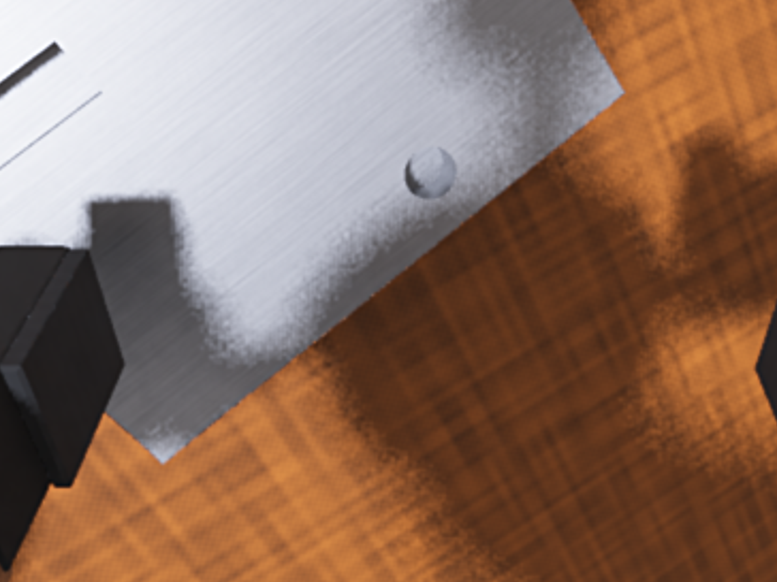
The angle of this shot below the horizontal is 65°.
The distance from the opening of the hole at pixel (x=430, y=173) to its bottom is 0.8 cm.
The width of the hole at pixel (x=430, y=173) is 1.0 cm.
